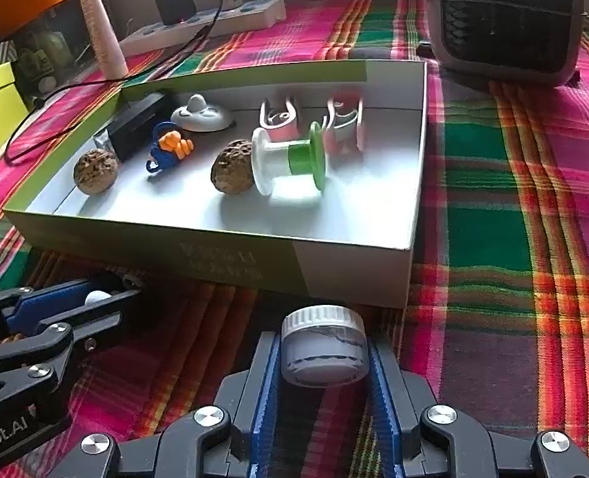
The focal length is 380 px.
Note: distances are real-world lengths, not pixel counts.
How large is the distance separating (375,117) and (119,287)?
0.569 ft

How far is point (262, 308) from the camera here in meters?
0.15

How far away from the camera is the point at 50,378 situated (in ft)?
0.26

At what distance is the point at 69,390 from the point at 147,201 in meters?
0.14

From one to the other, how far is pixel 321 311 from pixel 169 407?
72mm

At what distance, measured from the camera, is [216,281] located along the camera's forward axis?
0.16 metres

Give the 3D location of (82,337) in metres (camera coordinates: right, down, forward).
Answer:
(-0.071, 0.032, 0.110)

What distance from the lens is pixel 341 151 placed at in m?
0.20

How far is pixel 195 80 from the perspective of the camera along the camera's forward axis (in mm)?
253

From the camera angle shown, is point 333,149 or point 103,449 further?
point 333,149

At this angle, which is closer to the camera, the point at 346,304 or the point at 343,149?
the point at 346,304

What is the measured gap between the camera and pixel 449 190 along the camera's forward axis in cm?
17.3

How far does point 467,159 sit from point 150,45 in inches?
18.80

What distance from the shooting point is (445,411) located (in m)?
0.08

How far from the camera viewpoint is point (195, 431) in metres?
0.07

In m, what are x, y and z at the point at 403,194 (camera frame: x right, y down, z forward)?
(0.051, -0.021, 0.174)

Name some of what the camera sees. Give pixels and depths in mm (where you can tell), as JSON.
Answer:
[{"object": "power strip", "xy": [248, 19], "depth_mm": 411}, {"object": "egg", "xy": [98, 297]}, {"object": "pink tube", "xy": [101, 29], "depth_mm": 365}, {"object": "jar", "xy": [323, 345], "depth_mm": 107}]

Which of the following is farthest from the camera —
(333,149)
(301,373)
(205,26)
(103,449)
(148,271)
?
(205,26)
